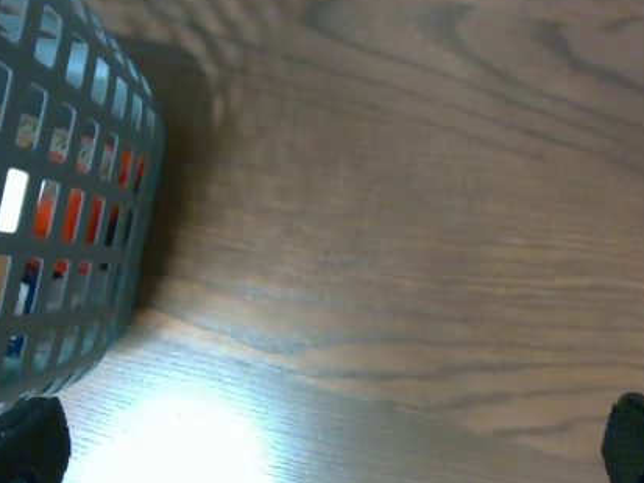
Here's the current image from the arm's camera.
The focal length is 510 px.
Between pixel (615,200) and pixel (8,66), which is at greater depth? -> pixel (615,200)
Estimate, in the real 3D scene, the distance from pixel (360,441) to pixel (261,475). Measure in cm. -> 7.5 centimeters
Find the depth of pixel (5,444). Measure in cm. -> 7.7 centimeters
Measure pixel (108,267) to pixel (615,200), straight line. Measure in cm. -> 33.1 centimeters
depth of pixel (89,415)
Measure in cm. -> 37.3 centimeters
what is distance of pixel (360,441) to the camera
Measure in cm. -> 34.3 centimeters
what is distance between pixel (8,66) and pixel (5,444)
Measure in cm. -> 16.8 centimeters
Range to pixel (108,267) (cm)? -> 30.9 centimeters
